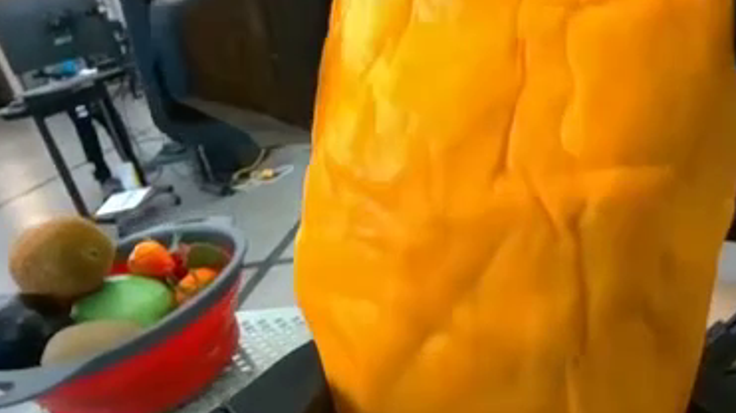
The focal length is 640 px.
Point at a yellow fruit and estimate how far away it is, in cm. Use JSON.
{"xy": [524, 173], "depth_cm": 6.8}
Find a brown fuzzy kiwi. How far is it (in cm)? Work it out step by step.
Pixel: (60, 249)
Edges: (61, 217), (61, 296)
Apparent size = 296 - 217 = 79 px
Actual size ≈ 5.4 cm
Depth = focal length * actual size / apparent size = 640 * 5.4 / 79 = 43.7 cm
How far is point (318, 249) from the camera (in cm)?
8.0
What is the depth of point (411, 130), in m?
0.070
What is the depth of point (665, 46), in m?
0.064
